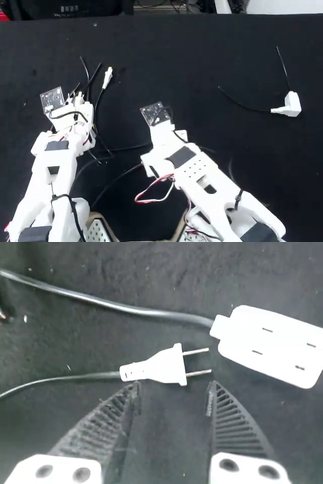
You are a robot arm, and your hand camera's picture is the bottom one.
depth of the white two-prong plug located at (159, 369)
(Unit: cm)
13.6 centimeters
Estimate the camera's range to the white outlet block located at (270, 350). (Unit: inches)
4.5 inches
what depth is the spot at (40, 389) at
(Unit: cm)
15.4 centimeters
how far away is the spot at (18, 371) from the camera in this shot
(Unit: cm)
15.5 centimeters
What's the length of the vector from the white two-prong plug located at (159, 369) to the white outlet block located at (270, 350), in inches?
2.4 inches
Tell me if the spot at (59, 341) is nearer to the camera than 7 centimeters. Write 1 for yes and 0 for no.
0
